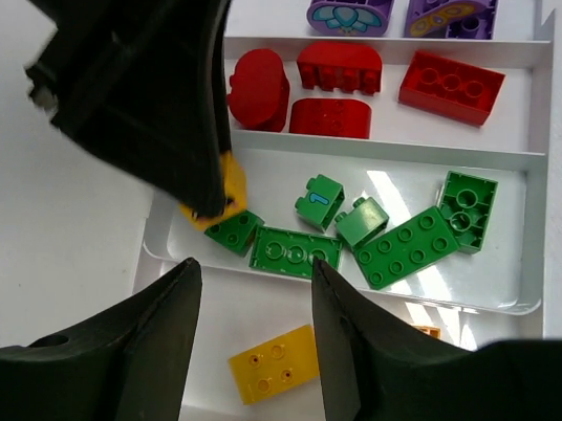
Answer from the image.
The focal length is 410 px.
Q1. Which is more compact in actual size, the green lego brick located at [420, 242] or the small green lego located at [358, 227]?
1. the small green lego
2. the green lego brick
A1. 1. the small green lego

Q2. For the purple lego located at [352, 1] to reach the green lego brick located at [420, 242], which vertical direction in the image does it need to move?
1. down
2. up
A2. 1. down

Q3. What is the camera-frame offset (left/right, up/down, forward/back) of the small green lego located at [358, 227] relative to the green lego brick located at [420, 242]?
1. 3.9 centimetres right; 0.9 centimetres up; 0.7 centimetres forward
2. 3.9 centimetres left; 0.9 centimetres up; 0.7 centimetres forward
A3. 2. 3.9 centimetres left; 0.9 centimetres up; 0.7 centimetres forward

